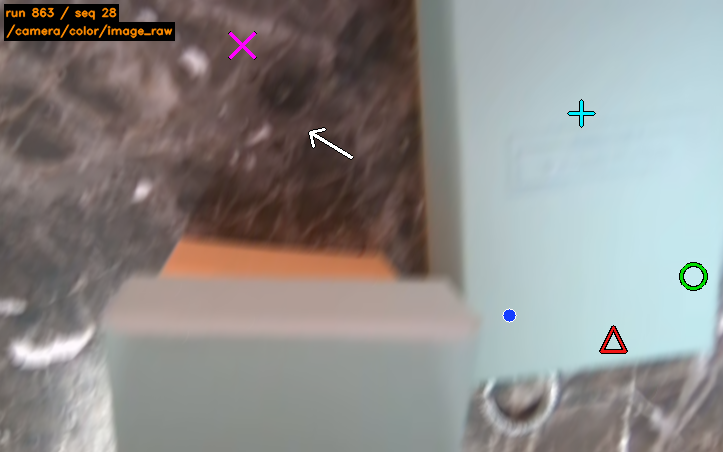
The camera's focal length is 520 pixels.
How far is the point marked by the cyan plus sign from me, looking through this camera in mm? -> 97 millimetres.
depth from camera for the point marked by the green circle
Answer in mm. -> 109 millimetres.
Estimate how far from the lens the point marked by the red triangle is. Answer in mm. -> 110 millimetres.
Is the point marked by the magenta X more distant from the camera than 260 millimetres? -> No.
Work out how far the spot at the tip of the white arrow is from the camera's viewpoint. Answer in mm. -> 117 millimetres.
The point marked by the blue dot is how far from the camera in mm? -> 104 millimetres.
